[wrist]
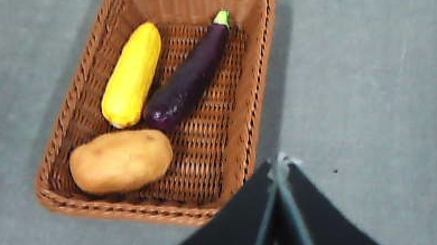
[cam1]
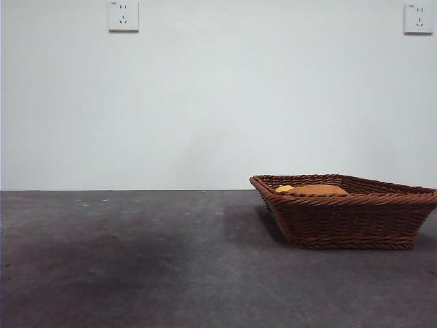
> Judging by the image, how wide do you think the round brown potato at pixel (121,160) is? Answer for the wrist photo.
about 2.3 inches
